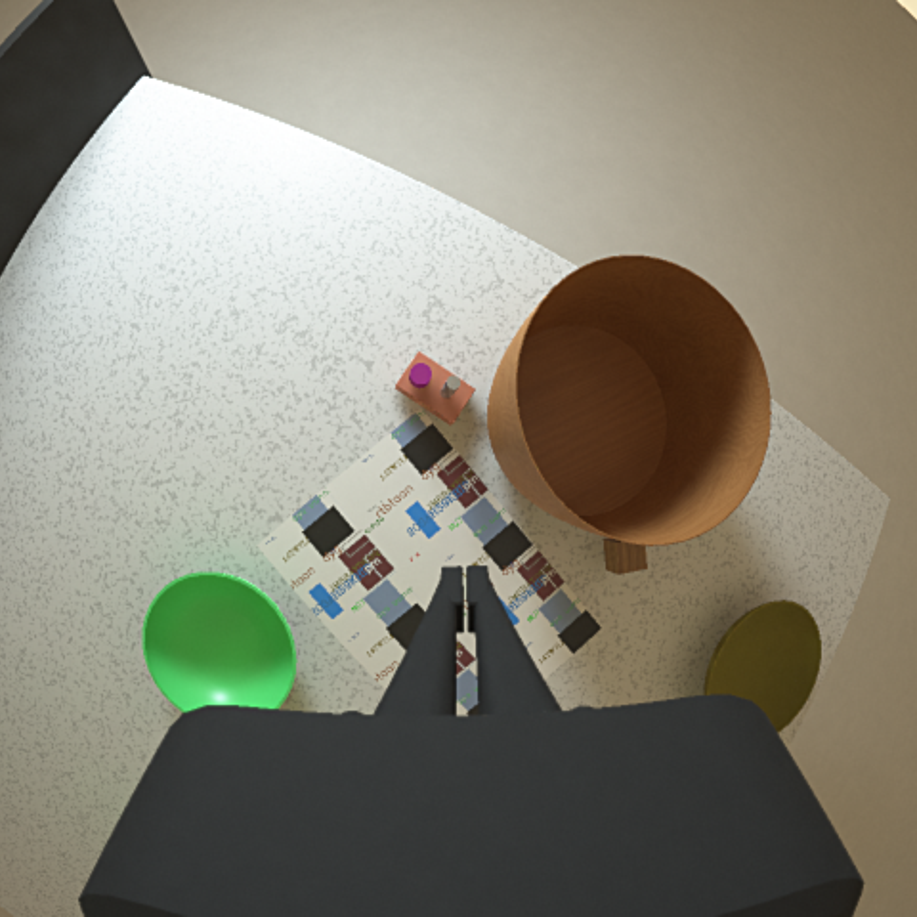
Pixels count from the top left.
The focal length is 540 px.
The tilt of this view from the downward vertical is 8 deg.
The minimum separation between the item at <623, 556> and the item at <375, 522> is 0.041 m.
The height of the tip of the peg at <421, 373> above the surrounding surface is 0.020 m.
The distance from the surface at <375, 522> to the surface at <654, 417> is 0.311 m.
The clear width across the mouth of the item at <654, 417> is 0.221 m.
